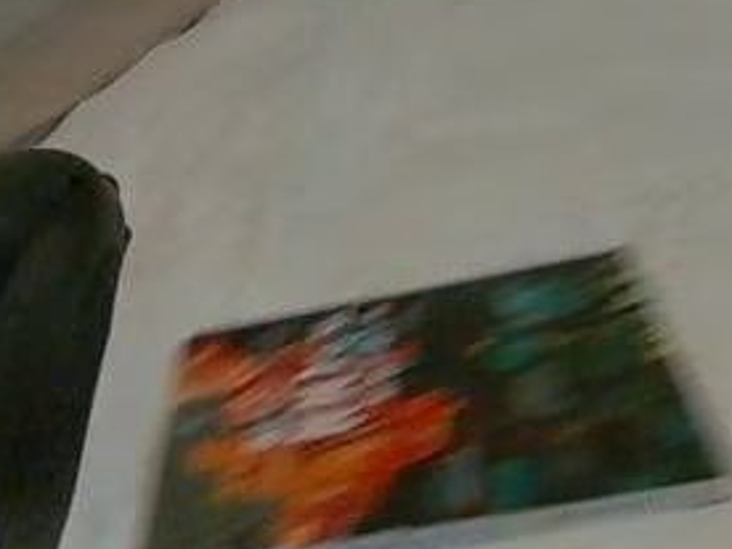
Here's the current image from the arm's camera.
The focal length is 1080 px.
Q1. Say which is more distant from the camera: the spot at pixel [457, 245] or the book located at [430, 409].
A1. The spot at pixel [457, 245].

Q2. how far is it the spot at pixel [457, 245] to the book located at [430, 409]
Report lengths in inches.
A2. About 5.2 inches.

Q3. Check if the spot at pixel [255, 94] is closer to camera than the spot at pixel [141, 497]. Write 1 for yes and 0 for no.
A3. 0

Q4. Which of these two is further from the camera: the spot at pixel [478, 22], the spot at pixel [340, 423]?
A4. The spot at pixel [478, 22].

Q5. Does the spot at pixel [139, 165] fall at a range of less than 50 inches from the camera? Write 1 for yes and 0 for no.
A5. 1

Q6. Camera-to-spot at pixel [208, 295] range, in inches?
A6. About 21.1 inches.

